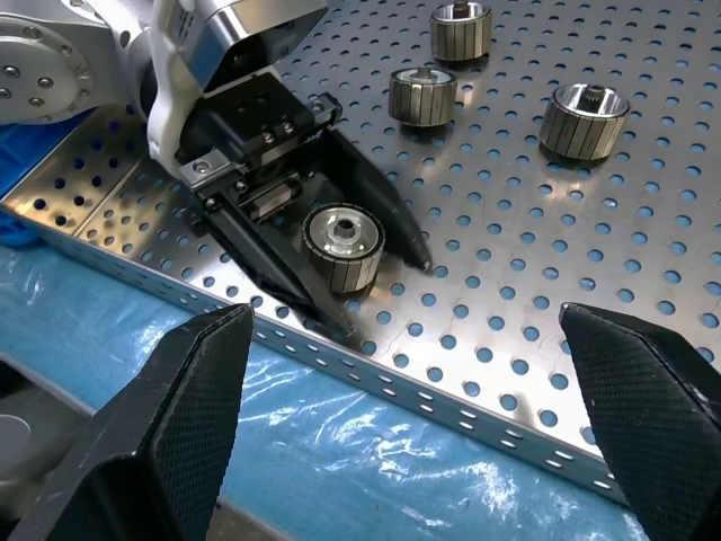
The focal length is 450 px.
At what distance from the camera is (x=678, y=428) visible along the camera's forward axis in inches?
2.52

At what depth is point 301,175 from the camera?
8.54 inches

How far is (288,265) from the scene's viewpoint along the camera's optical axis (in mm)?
165

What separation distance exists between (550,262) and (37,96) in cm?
23.1

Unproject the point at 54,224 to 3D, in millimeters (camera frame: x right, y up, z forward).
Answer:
(-160, 24, 229)

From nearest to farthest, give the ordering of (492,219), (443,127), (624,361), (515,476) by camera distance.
(624,361) → (515,476) → (492,219) → (443,127)

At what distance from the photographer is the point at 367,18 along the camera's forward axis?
308 millimetres

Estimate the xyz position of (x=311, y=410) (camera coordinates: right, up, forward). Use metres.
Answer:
(-0.020, -0.061, 0.192)

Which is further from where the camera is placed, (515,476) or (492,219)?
(492,219)

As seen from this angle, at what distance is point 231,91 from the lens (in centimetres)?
17.4

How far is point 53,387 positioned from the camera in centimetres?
21.5

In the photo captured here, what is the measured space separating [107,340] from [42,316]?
0.148 feet

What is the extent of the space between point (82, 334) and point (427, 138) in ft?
0.690

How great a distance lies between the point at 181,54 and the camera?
0.145m

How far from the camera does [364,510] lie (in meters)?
0.171

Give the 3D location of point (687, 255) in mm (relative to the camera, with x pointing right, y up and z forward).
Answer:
(135, 6, 178)

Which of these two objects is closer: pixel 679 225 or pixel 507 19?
pixel 679 225

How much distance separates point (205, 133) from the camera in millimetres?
169

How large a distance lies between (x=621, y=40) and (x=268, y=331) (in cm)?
25.6

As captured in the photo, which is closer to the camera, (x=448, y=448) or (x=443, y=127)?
(x=448, y=448)

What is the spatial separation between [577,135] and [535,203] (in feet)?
0.117

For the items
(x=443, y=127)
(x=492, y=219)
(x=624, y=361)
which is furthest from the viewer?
(x=443, y=127)

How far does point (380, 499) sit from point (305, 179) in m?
0.150
